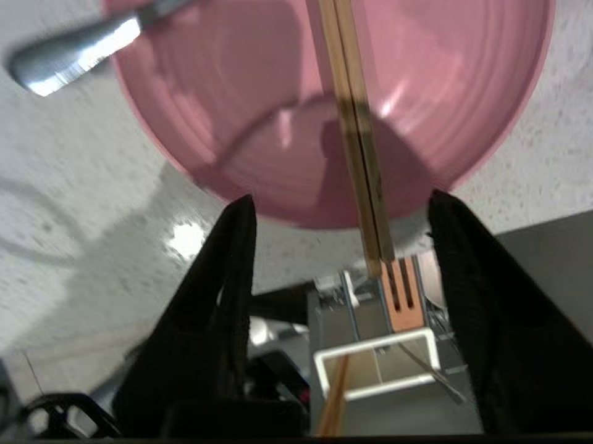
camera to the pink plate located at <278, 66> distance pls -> 0.218 metres
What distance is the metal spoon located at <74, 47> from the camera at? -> 0.197 metres
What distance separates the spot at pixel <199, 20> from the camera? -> 0.214 metres
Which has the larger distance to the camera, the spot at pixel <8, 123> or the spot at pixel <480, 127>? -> the spot at pixel <8, 123>
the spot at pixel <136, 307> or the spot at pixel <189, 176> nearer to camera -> the spot at pixel <189, 176>
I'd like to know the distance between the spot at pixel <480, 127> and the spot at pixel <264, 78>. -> 0.115 metres
